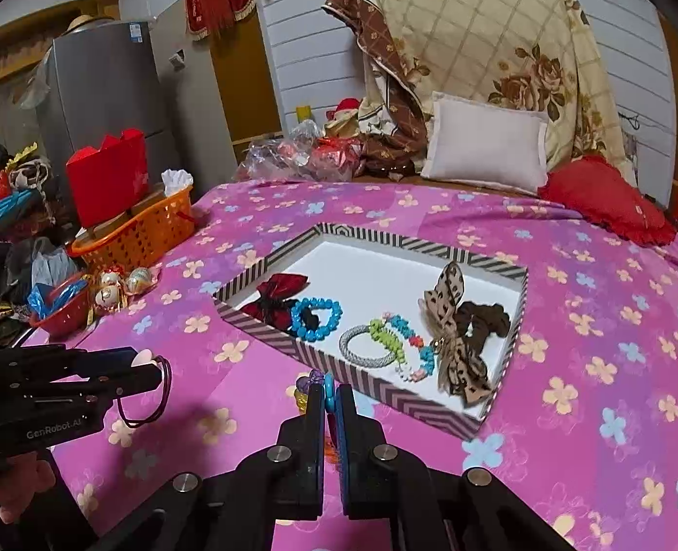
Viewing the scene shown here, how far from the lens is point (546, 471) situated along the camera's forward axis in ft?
0.510

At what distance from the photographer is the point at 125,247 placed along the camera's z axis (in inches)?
19.54

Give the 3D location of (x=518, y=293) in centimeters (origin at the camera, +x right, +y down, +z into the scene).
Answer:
(22.8, 1.5, 33.5)

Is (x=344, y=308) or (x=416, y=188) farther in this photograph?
(x=416, y=188)

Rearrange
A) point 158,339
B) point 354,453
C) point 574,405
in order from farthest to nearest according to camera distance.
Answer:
point 158,339 → point 574,405 → point 354,453

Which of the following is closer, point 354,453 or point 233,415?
point 354,453

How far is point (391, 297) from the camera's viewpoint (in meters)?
0.360

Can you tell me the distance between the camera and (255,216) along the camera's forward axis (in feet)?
2.228

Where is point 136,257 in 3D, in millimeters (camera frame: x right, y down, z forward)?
(-423, -51, 531)

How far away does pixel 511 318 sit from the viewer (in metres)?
0.302

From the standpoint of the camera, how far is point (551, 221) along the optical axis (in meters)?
0.515

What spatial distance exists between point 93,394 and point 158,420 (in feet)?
0.509

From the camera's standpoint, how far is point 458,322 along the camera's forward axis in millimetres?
283

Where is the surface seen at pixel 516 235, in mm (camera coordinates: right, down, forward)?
(317, -81, 470)

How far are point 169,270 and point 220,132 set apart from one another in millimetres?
1258

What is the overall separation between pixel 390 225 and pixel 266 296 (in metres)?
0.259

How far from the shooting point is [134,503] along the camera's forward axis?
159mm

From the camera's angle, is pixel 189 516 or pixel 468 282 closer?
pixel 189 516

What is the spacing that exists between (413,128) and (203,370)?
3.128 ft

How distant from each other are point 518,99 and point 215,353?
1.166 meters

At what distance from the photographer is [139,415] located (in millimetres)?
245

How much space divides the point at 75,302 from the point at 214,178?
56.24 inches

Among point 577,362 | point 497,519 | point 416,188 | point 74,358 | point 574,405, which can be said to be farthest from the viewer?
point 416,188
